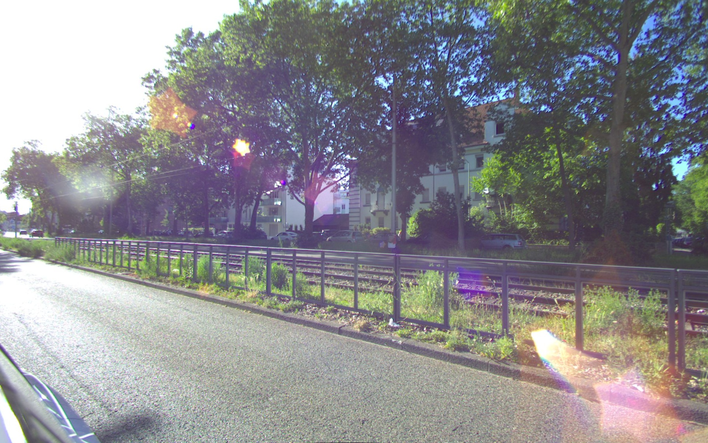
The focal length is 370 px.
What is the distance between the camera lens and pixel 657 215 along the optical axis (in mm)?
37236

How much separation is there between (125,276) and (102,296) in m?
2.61

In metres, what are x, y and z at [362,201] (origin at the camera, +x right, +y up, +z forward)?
(1.94, 2.60, 52.05)

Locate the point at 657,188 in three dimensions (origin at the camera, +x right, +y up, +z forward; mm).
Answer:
(32507, 3264, 38740)

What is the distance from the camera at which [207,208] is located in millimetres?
50429

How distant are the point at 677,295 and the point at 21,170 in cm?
9991

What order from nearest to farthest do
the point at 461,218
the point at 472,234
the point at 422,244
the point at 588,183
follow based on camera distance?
the point at 461,218 → the point at 472,234 → the point at 422,244 → the point at 588,183

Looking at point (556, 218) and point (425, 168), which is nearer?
point (425, 168)

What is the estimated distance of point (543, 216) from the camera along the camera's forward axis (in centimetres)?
3397

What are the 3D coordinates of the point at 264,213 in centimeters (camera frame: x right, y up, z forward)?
(-1529, 120, 6682)

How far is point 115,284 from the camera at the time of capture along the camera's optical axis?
927 centimetres

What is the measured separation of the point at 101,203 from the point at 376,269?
251 feet

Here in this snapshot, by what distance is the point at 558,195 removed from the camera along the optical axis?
108 ft

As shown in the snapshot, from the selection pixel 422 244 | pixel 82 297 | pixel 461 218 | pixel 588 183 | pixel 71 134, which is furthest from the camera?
pixel 71 134

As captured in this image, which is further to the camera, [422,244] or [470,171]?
[470,171]

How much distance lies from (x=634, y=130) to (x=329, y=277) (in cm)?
1528

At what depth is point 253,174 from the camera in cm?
3936

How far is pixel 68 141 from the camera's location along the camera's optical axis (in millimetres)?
50895

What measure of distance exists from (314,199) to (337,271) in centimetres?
1699

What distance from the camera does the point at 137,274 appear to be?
10.5 m

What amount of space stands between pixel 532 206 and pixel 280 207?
41.6m

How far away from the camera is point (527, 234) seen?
35245 millimetres
